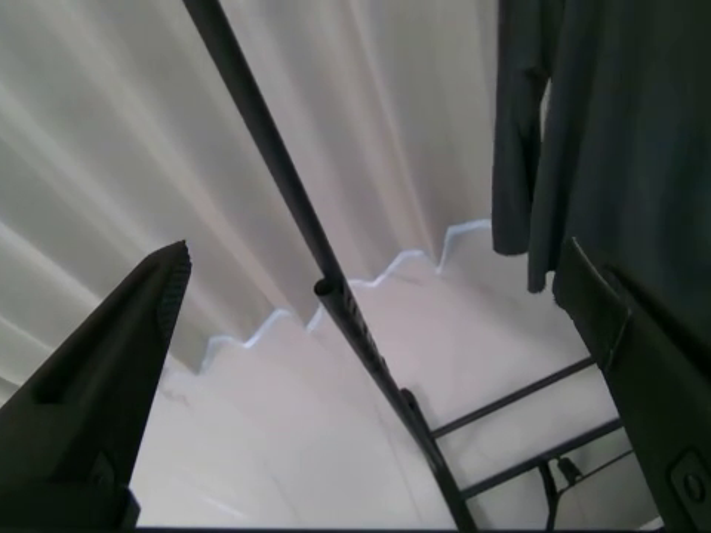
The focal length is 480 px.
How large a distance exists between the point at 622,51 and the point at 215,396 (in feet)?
3.987

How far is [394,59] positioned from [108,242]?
2.360 feet

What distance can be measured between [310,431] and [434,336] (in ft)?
1.295

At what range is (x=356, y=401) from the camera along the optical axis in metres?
1.204

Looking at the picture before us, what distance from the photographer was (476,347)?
120.5 centimetres

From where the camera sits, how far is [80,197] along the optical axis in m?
0.944

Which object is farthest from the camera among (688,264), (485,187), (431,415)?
(485,187)

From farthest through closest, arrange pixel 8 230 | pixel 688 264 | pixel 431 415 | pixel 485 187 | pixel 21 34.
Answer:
pixel 485 187
pixel 431 415
pixel 8 230
pixel 21 34
pixel 688 264

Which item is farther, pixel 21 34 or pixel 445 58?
pixel 445 58

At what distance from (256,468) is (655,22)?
1.141 meters

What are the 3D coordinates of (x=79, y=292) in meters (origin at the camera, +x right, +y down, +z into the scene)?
(-0.626, 0.059, 1.062)

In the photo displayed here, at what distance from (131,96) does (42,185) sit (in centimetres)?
25.5

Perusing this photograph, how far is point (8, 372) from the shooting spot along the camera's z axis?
1.137 metres

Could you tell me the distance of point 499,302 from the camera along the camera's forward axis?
1.263m

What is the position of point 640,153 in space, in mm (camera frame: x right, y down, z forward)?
(298, -118, 514)

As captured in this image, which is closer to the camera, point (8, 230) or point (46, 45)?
point (46, 45)

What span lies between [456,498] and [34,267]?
1007mm

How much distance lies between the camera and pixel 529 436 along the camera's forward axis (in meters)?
1.049

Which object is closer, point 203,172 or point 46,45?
point 46,45

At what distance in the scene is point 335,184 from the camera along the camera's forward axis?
115.4cm

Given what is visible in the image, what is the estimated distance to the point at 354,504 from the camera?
3.475ft

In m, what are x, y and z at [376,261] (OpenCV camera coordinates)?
(0.061, -0.014, 1.387)

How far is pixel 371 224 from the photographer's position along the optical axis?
1.291 m
